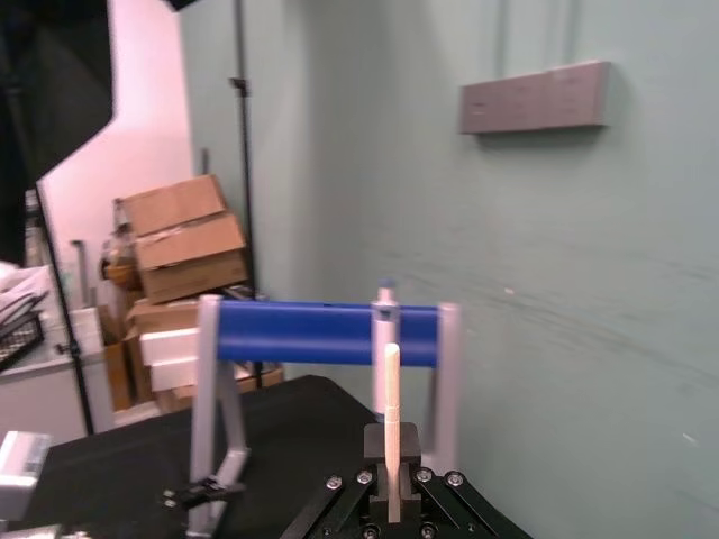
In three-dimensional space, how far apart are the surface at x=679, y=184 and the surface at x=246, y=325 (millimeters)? 586 mm
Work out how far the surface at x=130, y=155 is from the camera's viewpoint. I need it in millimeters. 2335 mm
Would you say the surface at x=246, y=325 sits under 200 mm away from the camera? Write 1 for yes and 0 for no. 0
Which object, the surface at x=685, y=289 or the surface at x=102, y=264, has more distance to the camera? the surface at x=102, y=264
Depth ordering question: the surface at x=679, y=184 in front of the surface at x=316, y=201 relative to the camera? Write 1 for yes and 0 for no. 1
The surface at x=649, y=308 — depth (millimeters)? 633 mm
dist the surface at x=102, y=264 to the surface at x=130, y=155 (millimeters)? 623 mm
